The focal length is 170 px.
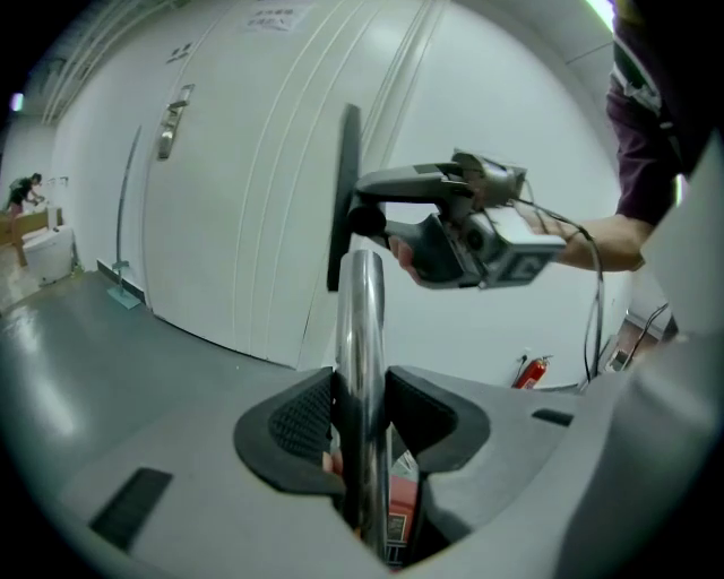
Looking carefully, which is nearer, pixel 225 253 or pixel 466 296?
pixel 225 253

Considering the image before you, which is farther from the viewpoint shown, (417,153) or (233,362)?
(233,362)

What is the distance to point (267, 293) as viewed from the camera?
586 millimetres

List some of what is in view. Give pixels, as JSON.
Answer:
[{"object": "chrome wand", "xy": [362, 340]}, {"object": "nozzle", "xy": [345, 193]}]

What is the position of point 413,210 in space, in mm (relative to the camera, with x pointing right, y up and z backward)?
(171, 258, -529)

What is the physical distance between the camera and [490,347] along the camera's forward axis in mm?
778

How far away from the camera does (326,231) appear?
53.2 centimetres

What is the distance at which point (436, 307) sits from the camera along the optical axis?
0.65 meters

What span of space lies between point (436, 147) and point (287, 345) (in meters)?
0.94

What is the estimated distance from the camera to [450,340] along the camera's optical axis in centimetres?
72.5

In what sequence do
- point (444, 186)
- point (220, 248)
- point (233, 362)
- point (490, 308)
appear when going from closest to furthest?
point (444, 186), point (220, 248), point (233, 362), point (490, 308)

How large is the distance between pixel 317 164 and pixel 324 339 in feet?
2.10

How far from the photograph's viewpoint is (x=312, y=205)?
499mm

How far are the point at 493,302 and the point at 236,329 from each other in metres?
1.15

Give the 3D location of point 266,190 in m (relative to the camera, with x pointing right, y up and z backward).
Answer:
(-0.308, 0.314, -0.465)

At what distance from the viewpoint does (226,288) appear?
0.56 m

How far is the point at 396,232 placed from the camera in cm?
20.9

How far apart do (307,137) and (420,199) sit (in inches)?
20.39
